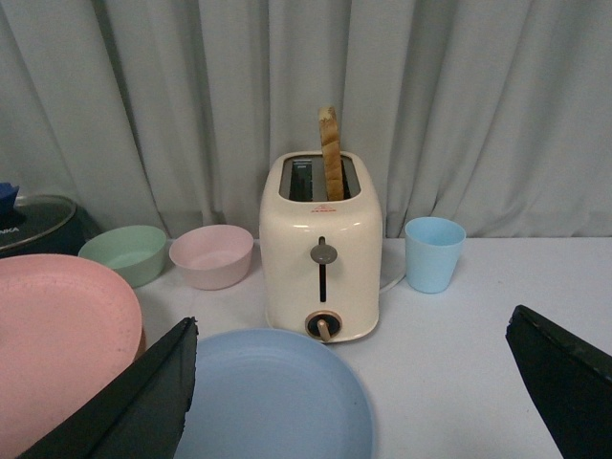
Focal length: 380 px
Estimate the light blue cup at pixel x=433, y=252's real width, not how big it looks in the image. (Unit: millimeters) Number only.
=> 67
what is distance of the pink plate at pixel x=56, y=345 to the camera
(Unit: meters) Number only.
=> 0.392
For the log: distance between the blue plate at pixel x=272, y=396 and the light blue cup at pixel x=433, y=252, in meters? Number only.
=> 0.253
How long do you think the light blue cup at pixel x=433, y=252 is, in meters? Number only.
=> 0.102
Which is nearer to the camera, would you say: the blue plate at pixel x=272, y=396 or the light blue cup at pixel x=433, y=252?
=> blue plate
